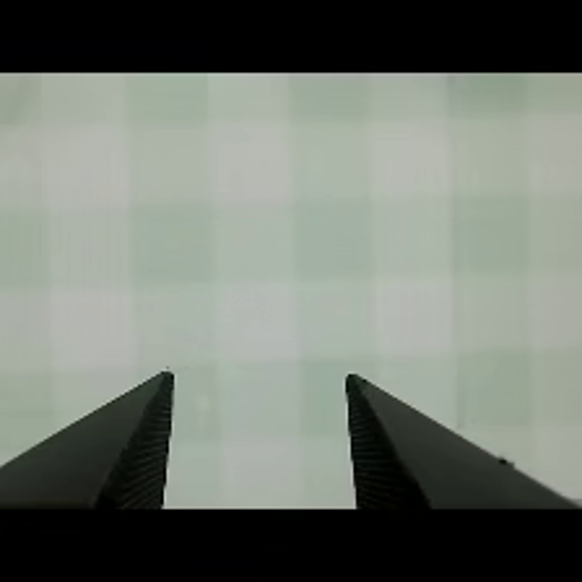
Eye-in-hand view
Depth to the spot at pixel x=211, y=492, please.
roughly 30.7 cm
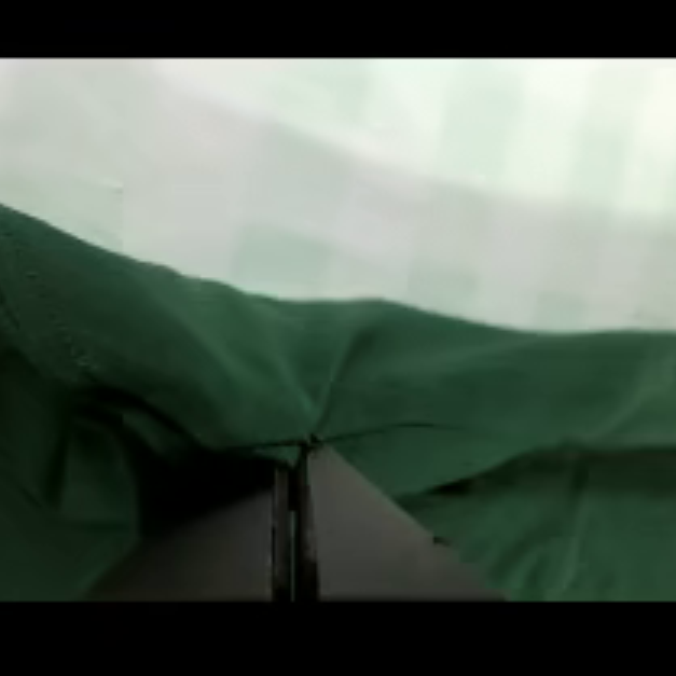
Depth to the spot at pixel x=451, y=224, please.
roughly 31.5 cm
